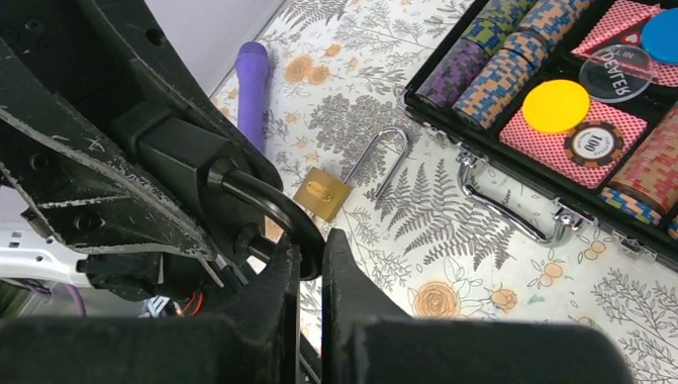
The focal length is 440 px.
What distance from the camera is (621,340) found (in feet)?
1.05

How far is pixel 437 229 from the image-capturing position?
1.364 feet

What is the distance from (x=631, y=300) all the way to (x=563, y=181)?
96mm

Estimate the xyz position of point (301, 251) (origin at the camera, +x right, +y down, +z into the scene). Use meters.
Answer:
(-0.011, 0.017, 0.126)

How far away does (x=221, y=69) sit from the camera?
0.76 m

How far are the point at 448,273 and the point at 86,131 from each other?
12.83 inches

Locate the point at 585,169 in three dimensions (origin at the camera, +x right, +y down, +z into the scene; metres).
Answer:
(0.191, -0.018, 0.350)

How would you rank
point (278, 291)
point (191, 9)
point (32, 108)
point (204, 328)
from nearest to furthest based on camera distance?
1. point (204, 328)
2. point (278, 291)
3. point (32, 108)
4. point (191, 9)

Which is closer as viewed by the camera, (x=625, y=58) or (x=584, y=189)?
(x=584, y=189)

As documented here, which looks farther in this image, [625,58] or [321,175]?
[321,175]

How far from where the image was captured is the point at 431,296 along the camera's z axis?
39.5 cm

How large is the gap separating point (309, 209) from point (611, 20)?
1.089ft

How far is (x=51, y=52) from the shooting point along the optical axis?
0.16 meters

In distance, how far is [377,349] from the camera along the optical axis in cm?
3.3

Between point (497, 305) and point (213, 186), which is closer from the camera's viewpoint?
point (213, 186)

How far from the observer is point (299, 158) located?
535 millimetres

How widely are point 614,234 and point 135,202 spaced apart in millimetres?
312

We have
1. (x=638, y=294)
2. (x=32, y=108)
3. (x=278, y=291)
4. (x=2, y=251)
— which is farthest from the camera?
(x=2, y=251)

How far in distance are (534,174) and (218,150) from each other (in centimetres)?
28.8

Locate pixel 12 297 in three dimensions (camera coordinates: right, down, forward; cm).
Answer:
(-60.1, 19.5, 76.3)

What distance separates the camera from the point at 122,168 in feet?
0.46

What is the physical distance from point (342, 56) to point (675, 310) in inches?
16.70

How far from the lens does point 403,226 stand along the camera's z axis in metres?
0.43
